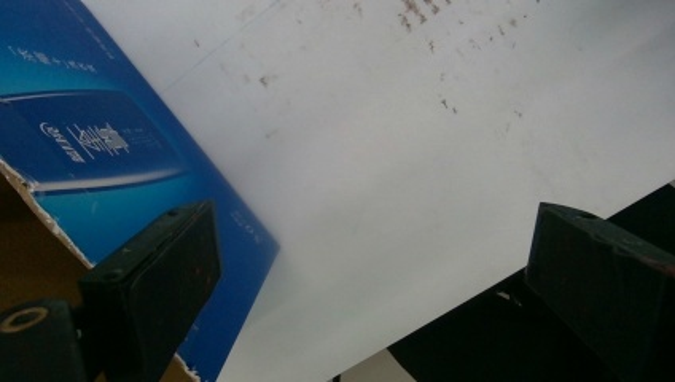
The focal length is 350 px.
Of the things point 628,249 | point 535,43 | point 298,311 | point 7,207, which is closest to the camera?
point 628,249

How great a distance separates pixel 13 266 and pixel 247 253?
0.435 ft

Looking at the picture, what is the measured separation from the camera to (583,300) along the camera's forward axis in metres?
0.074

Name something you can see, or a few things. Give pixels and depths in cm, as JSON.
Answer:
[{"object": "blue box", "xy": [96, 136], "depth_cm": 18.0}]

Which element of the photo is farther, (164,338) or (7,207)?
(7,207)

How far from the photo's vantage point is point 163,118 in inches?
10.20

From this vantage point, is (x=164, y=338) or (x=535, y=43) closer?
(x=164, y=338)

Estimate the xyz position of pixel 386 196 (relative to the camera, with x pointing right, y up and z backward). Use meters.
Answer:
(0.041, -0.004, -0.293)

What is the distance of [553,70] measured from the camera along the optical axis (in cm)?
27.0

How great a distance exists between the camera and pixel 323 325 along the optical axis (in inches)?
12.69

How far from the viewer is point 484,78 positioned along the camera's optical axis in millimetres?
270

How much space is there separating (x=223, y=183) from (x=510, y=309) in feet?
1.352

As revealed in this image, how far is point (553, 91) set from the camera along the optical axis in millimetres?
274

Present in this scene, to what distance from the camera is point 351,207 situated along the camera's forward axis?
11.64 inches

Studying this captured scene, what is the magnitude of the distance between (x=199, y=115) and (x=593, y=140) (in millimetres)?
323

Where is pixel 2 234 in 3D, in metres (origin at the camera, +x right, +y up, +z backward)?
(-0.200, -0.025, -0.205)

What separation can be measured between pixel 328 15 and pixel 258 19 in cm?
5.4

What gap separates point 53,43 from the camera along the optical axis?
0.644 ft
